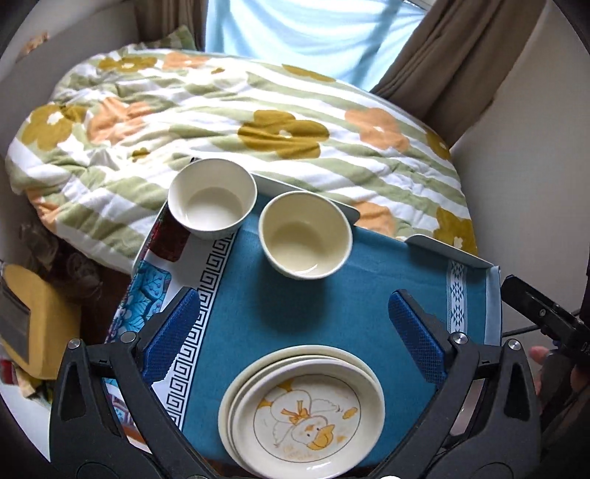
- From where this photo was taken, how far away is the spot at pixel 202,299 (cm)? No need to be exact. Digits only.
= 25
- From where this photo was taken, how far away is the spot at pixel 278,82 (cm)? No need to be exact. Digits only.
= 79
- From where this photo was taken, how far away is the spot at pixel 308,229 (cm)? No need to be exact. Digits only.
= 31
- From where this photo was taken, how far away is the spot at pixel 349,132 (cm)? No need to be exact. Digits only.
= 76
